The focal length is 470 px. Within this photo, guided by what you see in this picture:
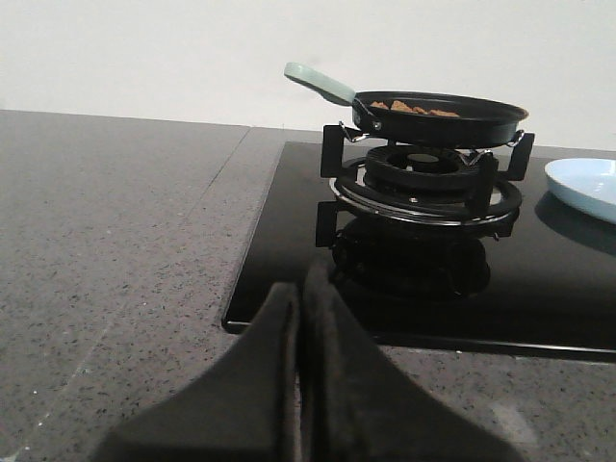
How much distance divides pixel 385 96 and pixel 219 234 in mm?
258

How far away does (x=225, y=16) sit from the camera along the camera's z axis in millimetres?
674

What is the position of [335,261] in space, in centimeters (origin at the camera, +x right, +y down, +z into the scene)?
(1.9, 3.6, 33.0)

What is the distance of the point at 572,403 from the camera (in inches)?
8.72

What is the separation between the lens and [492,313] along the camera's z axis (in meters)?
0.28

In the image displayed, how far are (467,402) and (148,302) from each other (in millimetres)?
180

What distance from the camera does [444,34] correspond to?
0.67m

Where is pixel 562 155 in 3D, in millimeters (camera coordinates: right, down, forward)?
(365, -78, 685)

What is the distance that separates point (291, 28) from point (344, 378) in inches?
26.30

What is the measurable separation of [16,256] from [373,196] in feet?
0.90

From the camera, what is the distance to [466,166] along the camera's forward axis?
1.312 ft

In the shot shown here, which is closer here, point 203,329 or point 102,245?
point 203,329

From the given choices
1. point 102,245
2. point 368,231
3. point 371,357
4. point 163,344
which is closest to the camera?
point 371,357

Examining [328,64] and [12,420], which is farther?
[328,64]

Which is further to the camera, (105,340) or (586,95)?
(586,95)

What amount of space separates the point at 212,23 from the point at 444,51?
1.099ft

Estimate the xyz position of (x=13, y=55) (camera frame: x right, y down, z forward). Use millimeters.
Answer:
(-435, -228, 702)

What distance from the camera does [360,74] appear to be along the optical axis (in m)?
0.70

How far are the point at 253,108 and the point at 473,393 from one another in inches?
22.87

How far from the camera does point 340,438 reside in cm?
6.3

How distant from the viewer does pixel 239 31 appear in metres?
0.68

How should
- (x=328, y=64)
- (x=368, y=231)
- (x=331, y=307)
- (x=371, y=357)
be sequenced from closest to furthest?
(x=371, y=357) < (x=331, y=307) < (x=368, y=231) < (x=328, y=64)

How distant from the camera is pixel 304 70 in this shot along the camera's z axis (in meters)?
0.36
